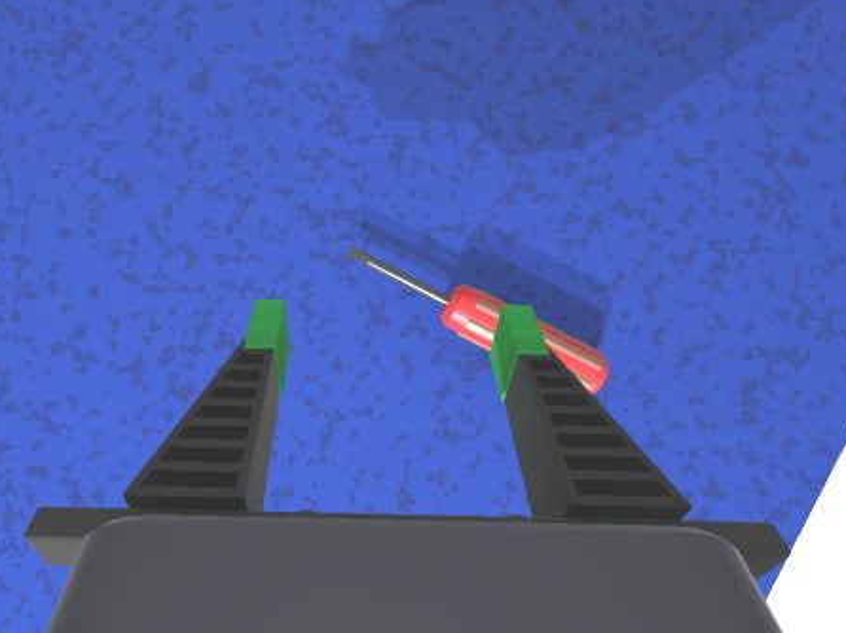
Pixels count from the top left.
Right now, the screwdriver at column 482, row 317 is 9 cm from the gripper tips.
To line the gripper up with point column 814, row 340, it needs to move 20 cm right.
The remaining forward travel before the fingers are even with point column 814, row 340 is 7 cm.
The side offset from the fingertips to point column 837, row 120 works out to 23 cm right.
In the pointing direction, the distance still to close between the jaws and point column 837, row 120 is 15 cm.
